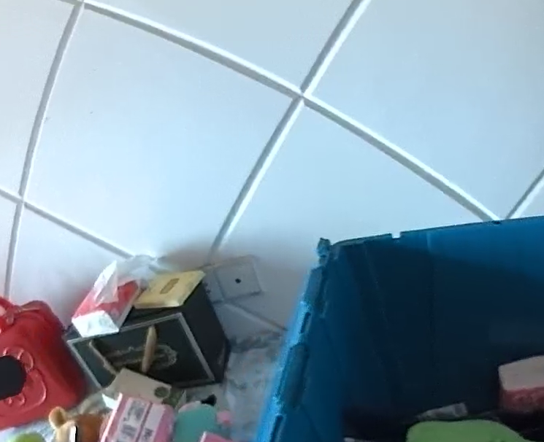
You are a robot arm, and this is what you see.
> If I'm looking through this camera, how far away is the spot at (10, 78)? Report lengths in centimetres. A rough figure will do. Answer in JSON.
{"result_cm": 74}
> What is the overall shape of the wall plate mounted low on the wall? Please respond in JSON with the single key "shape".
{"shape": "square"}
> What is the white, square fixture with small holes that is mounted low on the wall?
A wall socket
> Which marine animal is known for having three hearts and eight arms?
The octopus
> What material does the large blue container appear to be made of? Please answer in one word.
Plastic
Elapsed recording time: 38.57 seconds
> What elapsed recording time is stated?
38.57 seconds
